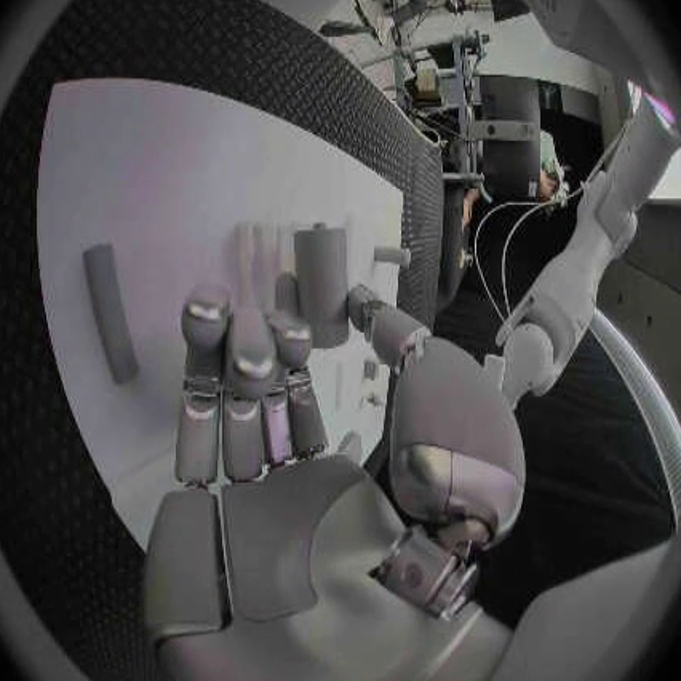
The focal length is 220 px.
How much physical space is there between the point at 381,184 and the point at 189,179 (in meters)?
0.232

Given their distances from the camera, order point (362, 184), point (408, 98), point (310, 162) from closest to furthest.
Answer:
point (310, 162) < point (362, 184) < point (408, 98)

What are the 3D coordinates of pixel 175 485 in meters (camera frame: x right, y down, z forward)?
(-0.108, 0.078, 0.104)

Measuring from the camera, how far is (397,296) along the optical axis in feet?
1.171

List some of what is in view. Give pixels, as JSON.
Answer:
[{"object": "upright grey cylinder", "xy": [322, 283]}, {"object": "short rod", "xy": [109, 310]}, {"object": "board", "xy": [144, 173]}]

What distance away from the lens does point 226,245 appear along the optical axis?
114mm

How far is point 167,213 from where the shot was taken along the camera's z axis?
0.267 ft

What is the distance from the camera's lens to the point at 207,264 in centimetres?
10.7

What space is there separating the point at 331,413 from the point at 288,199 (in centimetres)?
18.9

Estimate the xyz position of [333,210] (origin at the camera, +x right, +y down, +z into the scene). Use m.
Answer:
(-0.006, -0.096, 0.184)

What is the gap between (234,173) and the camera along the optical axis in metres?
0.106

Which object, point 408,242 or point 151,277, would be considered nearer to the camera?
point 151,277

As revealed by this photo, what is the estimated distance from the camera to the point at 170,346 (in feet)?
0.319

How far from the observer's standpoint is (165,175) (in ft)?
0.247

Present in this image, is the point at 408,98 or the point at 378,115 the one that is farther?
the point at 408,98

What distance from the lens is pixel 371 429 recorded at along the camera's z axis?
1.237 feet

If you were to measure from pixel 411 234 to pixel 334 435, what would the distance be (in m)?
0.314

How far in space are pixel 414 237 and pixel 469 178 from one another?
89.7 cm
